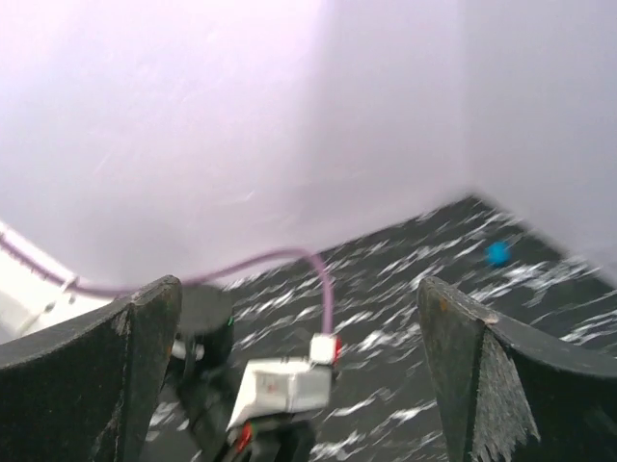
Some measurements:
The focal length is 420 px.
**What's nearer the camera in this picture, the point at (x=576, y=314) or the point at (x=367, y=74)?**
The point at (x=576, y=314)

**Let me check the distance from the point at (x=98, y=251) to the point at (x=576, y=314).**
76.5 centimeters

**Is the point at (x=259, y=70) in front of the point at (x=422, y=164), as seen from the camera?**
Yes

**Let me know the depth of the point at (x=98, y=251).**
74.8 centimeters

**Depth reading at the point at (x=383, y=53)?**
71.5 centimeters

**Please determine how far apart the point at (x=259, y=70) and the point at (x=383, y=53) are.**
21.5 centimeters

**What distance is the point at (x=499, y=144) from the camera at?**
74.9 centimeters

